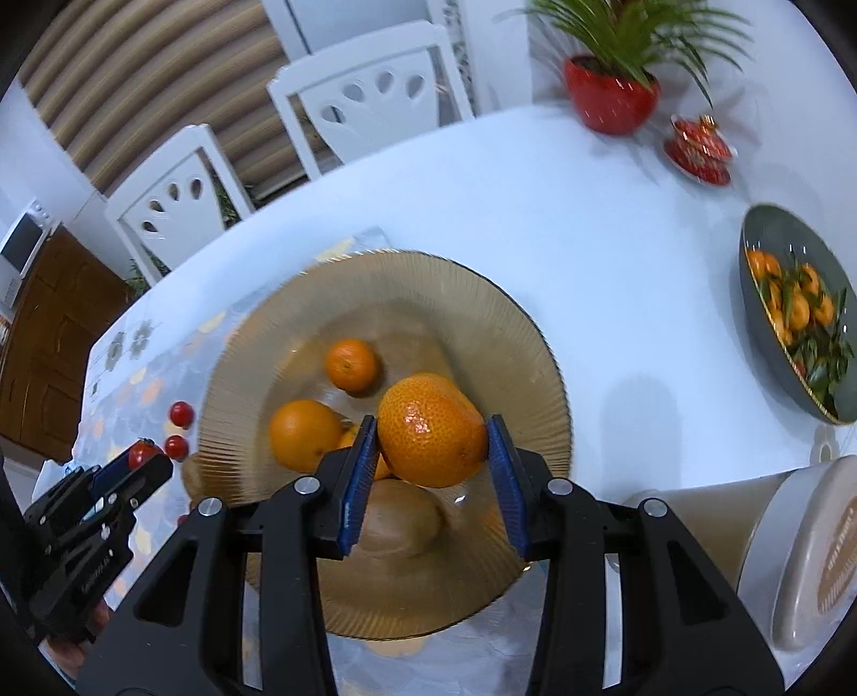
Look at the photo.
Q: Is the red fruit near 180,411 found to the left or right of the bowl near 433,557 in this wrist-cam image?
A: Left.
Q: one word, left or right: which side of the large orange near 433,436 is the red fruit near 180,411 on in the picture?
A: Left.
Q: The large orange near 433,436 narrower than 3 inches?
A: Yes.
Q: To get to the red fruit near 180,411, which way along the depth axis does the large orange near 433,436 move, closer to the camera or farther from it?
A: Farther.
Q: Direction in the image for moving the large orange near 433,436 to the bowl near 433,557? Answer up or down.
A: Down.
Q: The bowl near 433,557 is staying where it is; to get the red fruit near 180,411 there, must it go farther from the camera or closer to it?
A: Closer.
Q: Considering only the vertical axis of the image, is the red fruit near 180,411 down or up from the bowl near 433,557?
A: Up.
